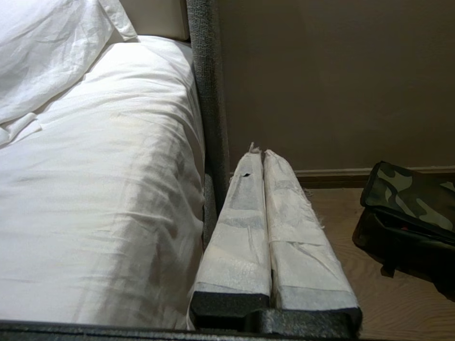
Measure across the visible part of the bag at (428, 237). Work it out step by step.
Actual size ≈ 26.8 cm
Opposite edges: (416, 275), (448, 181)
Size in the image = √((448 − 416)² + (275 − 181)²) = 99 px
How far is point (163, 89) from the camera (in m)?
0.48
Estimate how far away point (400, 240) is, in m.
0.79
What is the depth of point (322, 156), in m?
1.03
